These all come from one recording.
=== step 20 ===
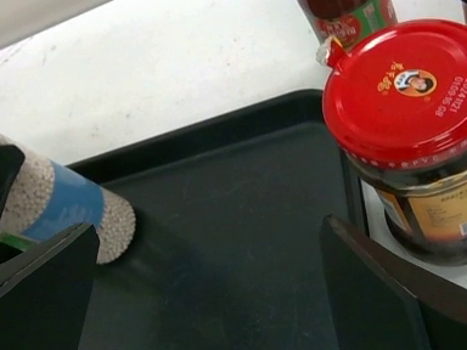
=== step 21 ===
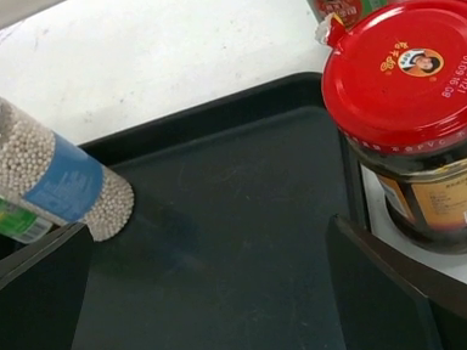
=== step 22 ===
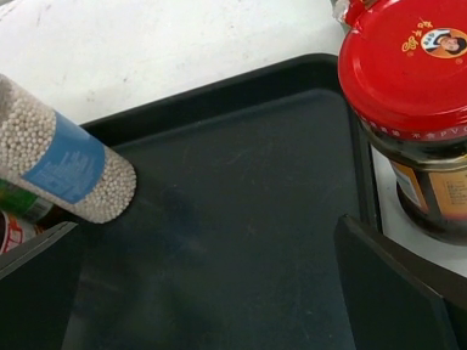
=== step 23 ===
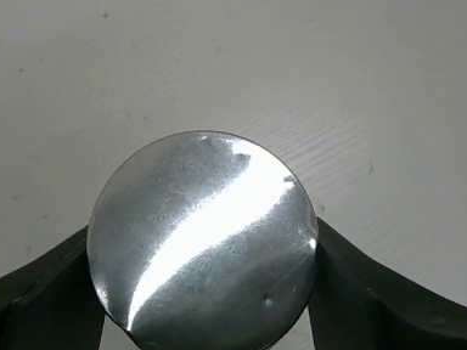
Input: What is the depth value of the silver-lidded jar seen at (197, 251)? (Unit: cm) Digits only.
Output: 11.1
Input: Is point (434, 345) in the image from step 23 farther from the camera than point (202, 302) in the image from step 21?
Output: No
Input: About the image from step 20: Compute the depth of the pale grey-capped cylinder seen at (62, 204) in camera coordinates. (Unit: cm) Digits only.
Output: 33.4
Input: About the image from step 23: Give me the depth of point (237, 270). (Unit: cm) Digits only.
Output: 11.0
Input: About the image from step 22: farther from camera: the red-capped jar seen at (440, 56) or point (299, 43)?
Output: point (299, 43)
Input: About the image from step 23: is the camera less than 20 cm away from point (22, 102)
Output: No
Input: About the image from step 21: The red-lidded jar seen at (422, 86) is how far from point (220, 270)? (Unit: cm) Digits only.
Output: 20.1
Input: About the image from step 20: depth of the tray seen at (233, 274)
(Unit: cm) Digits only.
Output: 33.5
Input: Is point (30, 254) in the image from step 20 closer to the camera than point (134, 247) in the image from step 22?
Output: Yes
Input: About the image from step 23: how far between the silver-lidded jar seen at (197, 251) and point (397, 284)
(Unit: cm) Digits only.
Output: 4.4
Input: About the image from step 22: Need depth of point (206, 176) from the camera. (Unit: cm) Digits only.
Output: 35.5
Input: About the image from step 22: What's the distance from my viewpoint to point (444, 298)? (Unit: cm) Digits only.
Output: 8.4
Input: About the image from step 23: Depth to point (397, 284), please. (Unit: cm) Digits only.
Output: 9.2
